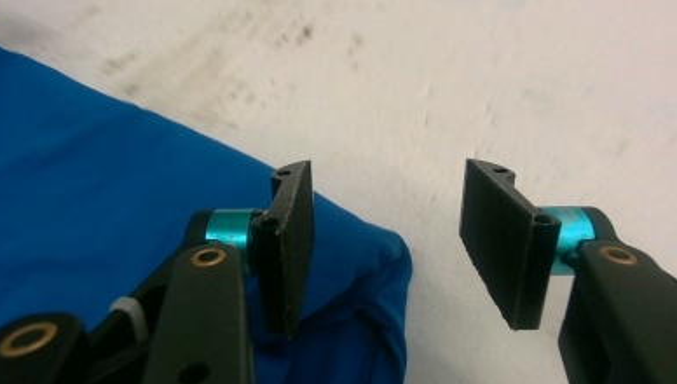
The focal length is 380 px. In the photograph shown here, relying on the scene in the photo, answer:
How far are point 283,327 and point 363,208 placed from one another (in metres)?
0.079

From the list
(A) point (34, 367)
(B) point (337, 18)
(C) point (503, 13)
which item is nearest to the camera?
(A) point (34, 367)

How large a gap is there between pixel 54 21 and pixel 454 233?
0.310 meters

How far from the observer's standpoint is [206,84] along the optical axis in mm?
209

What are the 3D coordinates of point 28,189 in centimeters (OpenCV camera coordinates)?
(-14.5, -0.1, 18.1)

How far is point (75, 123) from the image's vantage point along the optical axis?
7.75 inches

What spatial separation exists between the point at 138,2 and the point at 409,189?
0.243m

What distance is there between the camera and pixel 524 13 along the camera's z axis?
198mm

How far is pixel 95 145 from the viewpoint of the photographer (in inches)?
7.38

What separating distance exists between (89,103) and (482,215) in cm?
20.6

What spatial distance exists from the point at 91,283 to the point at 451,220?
0.138 metres

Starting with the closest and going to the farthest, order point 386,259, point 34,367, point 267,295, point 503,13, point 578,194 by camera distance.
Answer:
point 34,367 < point 267,295 < point 386,259 < point 578,194 < point 503,13

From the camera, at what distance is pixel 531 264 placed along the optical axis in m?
0.076

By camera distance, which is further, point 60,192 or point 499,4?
point 499,4

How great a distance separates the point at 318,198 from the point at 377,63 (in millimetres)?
85

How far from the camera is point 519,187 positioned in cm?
14.6

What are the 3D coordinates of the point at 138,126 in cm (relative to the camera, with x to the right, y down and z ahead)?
(-9.8, -3.2, 18.9)

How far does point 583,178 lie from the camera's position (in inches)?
5.65

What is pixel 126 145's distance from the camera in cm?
18.4

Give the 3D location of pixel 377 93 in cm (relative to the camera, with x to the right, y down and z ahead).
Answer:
(1.9, -4.8, 18.5)

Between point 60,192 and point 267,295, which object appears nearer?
point 267,295

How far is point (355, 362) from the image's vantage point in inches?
4.06
